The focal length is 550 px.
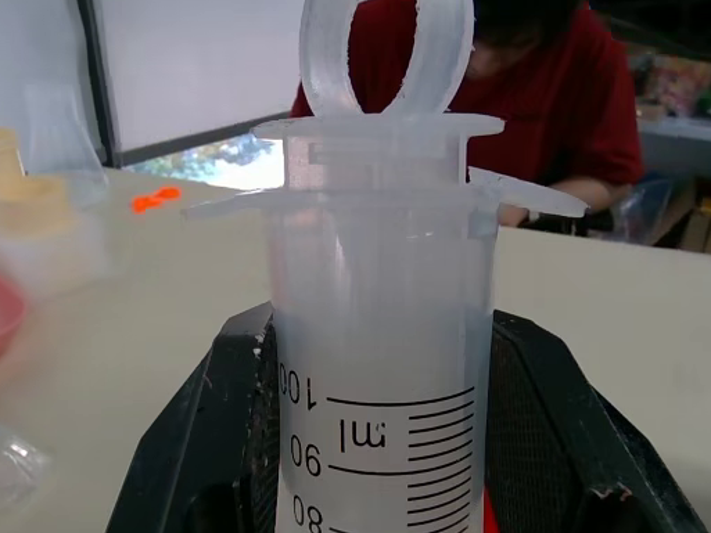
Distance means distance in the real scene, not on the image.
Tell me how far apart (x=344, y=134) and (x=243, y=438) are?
4.3 cm

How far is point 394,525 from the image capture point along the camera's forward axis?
0.08m

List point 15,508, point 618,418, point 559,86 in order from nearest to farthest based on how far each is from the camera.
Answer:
point 618,418 < point 15,508 < point 559,86

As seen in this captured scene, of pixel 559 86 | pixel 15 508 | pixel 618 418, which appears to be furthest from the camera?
pixel 559 86

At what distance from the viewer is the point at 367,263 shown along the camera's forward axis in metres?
0.08

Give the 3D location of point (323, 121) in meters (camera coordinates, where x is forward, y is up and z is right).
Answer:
(0.078, 0.021, -0.005)

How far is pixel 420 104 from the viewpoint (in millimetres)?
83

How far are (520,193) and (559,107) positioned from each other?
91.7 cm

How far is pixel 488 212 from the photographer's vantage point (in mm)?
82

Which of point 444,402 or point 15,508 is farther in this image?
point 15,508

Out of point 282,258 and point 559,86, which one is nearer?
point 282,258

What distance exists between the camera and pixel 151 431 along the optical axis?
0.07 m

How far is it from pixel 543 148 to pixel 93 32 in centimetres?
80.1

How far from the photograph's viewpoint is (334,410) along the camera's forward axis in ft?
0.26

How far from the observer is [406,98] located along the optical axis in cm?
8.3

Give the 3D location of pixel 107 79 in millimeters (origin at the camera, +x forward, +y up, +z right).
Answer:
(966, 340, -449)

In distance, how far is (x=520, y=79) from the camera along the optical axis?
34.88 inches

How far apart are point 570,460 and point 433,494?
28mm

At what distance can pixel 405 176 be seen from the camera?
0.257ft

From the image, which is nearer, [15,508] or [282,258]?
[282,258]

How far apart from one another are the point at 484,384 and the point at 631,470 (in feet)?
0.09

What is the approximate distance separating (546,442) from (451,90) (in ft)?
0.17

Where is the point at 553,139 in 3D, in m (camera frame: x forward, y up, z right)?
(0.946, 0.216, 0.335)
